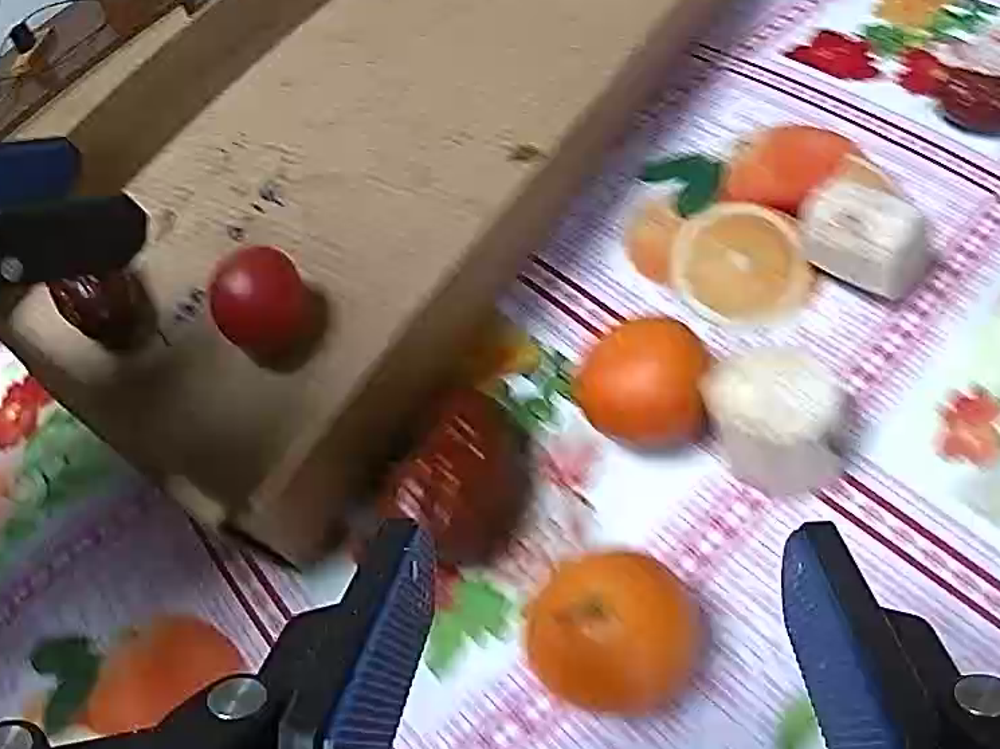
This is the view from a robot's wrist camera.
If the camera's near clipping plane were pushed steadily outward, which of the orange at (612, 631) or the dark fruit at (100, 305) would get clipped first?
The orange.
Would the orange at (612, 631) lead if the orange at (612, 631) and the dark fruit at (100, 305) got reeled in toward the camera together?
Yes.
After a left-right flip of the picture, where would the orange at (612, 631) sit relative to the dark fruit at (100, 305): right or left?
Left.
